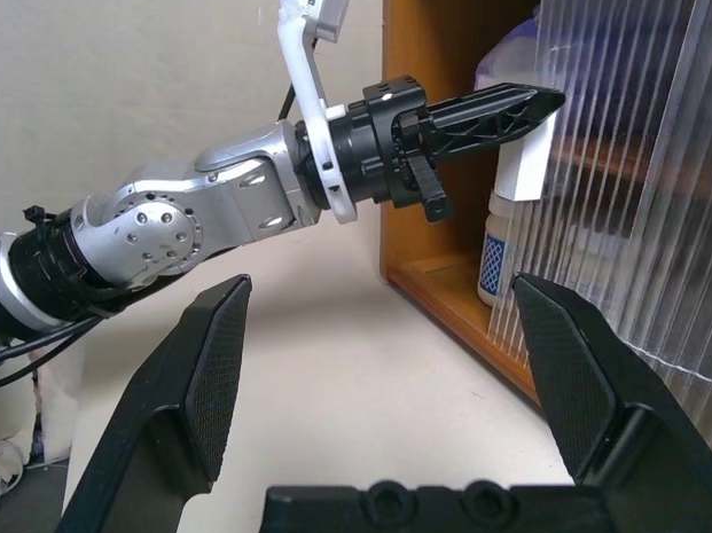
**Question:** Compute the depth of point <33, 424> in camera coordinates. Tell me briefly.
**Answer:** The range from the camera to point <33, 424> is 0.896 meters.

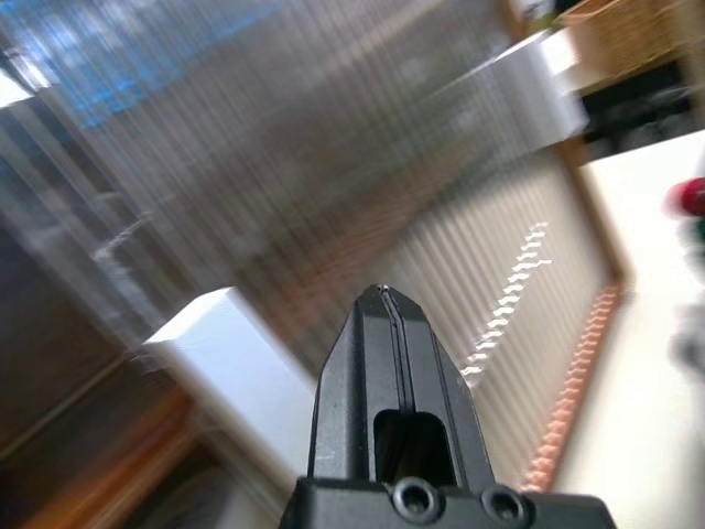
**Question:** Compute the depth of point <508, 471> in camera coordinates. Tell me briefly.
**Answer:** The range from the camera to point <508, 471> is 0.226 meters.

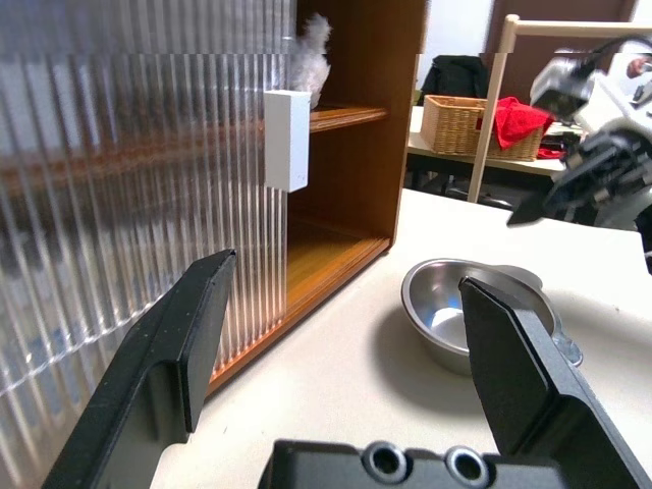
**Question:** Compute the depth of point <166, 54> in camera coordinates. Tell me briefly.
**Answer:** The range from the camera to point <166, 54> is 0.178 meters.

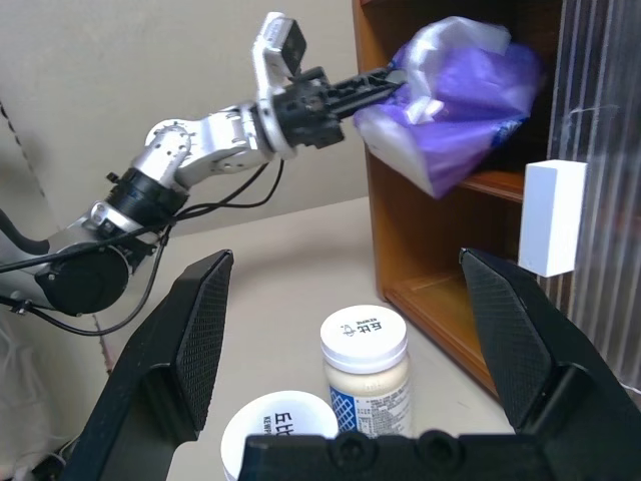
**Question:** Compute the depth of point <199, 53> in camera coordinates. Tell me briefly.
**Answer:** The range from the camera to point <199, 53> is 0.825 meters.

